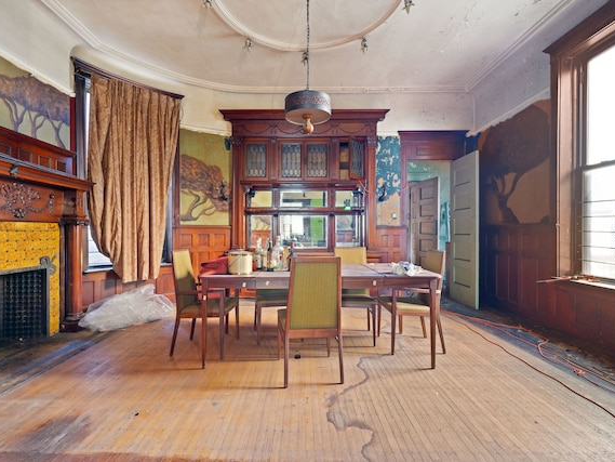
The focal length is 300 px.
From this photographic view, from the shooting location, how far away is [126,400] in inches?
77.8

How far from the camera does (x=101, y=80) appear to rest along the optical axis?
3713 mm

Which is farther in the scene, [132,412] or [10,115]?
[10,115]

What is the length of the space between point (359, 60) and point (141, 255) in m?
3.94

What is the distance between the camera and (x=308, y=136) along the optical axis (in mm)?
4893

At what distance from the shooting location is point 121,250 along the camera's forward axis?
379 centimetres

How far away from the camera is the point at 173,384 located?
219 centimetres

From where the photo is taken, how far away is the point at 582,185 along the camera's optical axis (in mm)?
3212

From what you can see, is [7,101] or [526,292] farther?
[526,292]

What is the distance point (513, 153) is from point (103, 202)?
5243 mm

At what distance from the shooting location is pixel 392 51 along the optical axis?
3890 mm

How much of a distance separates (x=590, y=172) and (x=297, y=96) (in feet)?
10.1

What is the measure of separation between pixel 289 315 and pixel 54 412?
156 cm

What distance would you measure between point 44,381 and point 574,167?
17.0ft

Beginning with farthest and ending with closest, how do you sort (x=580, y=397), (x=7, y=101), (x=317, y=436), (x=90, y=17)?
(x=90, y=17)
(x=7, y=101)
(x=580, y=397)
(x=317, y=436)

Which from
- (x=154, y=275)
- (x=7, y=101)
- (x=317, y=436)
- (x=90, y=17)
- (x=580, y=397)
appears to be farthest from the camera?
(x=154, y=275)

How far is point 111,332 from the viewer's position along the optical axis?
3.25 meters

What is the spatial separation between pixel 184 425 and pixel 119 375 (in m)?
0.94

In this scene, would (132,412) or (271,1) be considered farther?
(271,1)

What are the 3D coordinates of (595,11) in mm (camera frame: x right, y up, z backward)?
(2655, 2030, -2868)

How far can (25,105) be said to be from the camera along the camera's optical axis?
2.91m

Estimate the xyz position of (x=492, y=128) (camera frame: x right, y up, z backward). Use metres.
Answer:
(2.69, 1.50, -4.48)

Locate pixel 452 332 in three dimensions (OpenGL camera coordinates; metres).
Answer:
(1.58, -1.11, -3.36)
